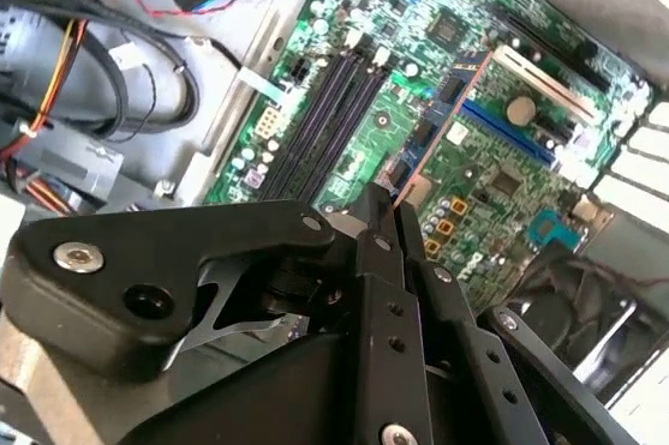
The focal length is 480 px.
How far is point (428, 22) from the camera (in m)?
0.31
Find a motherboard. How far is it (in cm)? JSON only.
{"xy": [414, 32], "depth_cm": 31.3}
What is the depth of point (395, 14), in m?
0.31
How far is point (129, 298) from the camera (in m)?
0.07
